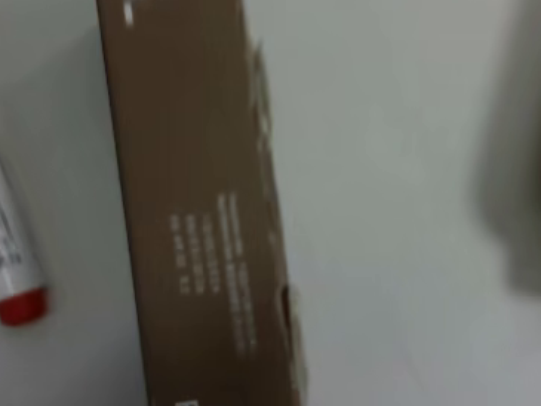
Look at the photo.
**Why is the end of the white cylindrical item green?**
The end of that white item is red, not green.

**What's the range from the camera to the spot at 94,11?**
roughly 26.7cm

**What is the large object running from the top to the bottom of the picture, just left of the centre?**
It is a cardboard box.

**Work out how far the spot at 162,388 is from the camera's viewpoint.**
roughly 17.7cm

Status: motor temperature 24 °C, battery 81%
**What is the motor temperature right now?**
The motor temperature is 24 °C.

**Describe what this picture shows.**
A blurry close-up shows a brown box with a torn edge and pale printing on a light surface, with part of a white cylindrical item with a coloured end beside it and a dark shadow opposite.

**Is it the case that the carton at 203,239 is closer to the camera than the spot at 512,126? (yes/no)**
yes

